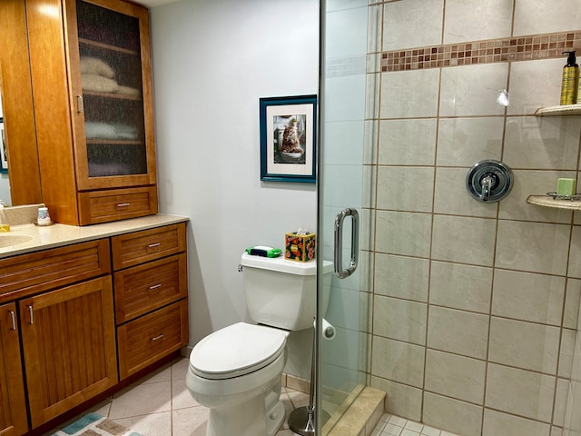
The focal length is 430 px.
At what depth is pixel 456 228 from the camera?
174 centimetres

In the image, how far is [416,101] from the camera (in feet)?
5.72

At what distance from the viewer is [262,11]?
7.00ft

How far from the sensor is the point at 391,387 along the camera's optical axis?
1.97 m

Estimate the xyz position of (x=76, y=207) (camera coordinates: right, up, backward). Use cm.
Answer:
(-110, 5, -219)

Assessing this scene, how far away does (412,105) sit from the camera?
5.75ft

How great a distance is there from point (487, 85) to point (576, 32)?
1.01 feet

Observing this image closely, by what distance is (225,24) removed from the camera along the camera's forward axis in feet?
7.39

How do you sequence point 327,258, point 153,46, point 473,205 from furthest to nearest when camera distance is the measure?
1. point 153,46
2. point 473,205
3. point 327,258

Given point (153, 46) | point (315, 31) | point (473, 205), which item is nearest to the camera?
point (473, 205)

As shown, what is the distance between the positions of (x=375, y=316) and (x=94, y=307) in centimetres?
134

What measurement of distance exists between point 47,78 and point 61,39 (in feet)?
0.70

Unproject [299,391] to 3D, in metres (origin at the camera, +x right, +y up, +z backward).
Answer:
(0.05, -0.95, -2.32)

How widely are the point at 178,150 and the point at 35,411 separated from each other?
1.47 meters

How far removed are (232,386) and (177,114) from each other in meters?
1.57

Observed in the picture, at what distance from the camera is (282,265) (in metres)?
2.02

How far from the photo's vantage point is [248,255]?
7.13ft

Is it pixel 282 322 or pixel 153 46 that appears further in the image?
pixel 153 46

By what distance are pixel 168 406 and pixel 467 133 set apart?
1.91m

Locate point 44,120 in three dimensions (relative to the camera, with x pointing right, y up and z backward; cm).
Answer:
(-128, 51, -220)

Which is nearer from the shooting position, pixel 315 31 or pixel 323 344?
pixel 323 344

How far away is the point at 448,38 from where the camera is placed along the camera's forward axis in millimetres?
1652

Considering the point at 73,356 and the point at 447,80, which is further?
the point at 73,356
